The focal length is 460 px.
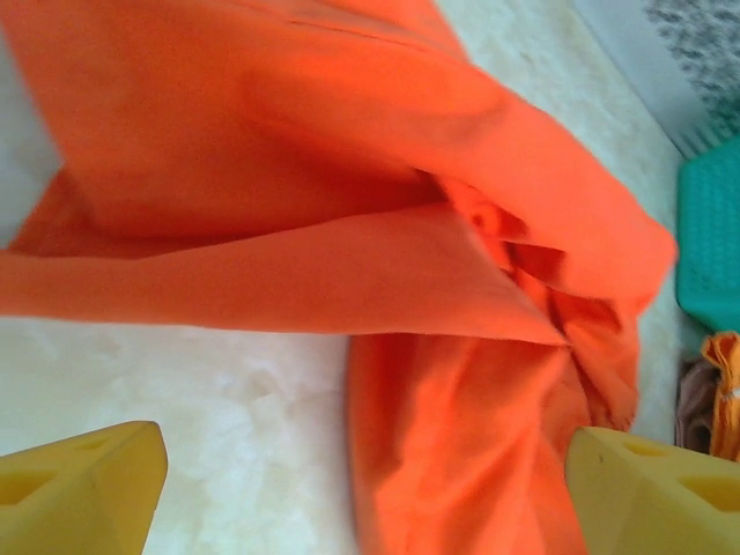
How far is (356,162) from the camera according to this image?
0.736 feet

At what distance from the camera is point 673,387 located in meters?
0.499

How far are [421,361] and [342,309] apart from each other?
67 millimetres

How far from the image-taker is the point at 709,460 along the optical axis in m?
0.074

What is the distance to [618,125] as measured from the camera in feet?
1.596

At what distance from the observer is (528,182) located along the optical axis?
8.57 inches

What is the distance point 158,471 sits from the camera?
0.093m

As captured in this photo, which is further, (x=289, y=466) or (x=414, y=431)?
(x=289, y=466)

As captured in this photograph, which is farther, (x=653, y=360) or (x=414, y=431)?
(x=653, y=360)

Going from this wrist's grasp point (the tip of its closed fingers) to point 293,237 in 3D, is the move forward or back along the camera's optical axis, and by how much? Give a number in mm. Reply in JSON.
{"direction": "forward", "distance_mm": 74}

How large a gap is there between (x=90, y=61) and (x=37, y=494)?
170mm

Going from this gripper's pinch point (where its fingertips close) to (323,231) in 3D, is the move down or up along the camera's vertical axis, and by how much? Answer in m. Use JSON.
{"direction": "up", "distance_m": 0.053}

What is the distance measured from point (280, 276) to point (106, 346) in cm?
8.8

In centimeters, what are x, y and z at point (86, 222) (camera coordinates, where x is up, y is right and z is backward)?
(2.3, -10.8, -17.7)

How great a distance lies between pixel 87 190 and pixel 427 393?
158 mm

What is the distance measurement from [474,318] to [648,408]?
41.4cm

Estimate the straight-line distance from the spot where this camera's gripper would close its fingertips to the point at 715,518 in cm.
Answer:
5.7

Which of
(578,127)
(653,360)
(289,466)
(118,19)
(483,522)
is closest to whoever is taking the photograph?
(118,19)

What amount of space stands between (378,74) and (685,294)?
497 millimetres

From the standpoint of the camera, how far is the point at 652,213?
51.8 centimetres

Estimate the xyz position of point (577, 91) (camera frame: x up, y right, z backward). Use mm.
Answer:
(185, 210, -440)

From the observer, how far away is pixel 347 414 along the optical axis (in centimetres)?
24.1

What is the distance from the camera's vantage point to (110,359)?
0.182 m

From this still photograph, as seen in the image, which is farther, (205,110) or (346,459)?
(346,459)

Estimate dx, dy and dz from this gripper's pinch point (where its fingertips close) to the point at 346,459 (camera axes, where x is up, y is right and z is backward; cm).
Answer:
(-6.1, -0.9, -14.8)

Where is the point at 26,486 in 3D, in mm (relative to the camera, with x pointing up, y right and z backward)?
(-33, -54, -72)

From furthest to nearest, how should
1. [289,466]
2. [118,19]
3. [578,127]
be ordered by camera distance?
[578,127], [289,466], [118,19]
